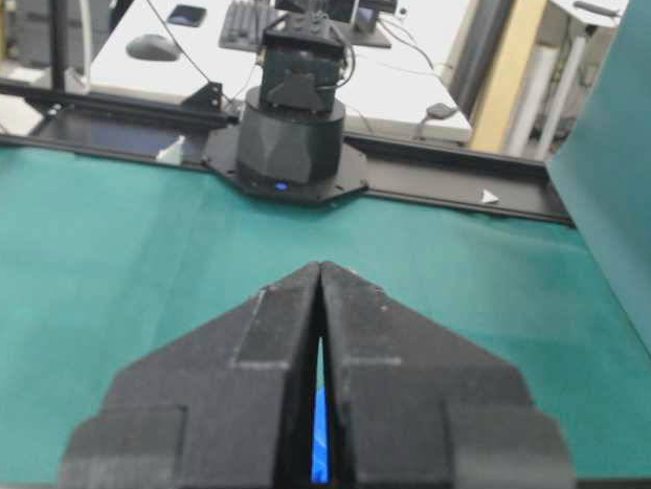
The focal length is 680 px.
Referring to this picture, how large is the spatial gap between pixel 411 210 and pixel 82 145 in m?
0.37

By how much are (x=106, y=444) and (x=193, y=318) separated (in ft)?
1.55

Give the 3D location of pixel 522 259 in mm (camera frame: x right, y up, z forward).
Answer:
(209, -16, 721)

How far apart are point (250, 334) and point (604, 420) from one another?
0.50 m

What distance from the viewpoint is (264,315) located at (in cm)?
11.5

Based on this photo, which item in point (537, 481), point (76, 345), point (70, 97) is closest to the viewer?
point (537, 481)

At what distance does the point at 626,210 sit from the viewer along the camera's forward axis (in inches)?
26.40

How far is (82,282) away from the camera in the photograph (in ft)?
1.81

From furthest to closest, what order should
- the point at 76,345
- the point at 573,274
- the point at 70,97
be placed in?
the point at 70,97
the point at 573,274
the point at 76,345

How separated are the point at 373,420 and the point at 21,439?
0.40m

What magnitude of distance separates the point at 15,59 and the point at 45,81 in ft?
7.16

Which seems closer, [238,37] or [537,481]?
[537,481]

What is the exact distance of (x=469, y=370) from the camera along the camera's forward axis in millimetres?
90

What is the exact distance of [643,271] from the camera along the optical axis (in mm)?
638

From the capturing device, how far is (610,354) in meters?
0.61

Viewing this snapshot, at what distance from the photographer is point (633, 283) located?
651 mm

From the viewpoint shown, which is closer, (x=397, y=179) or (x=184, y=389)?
(x=184, y=389)

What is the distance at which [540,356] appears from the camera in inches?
23.00

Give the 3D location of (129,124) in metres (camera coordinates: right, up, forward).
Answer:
(-0.238, 0.146, 0.825)

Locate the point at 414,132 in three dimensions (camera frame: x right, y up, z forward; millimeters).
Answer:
(151, 189, 1153)

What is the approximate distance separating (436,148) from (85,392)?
1.915 ft

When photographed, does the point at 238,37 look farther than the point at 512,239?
Yes

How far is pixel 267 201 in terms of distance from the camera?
72.5 centimetres
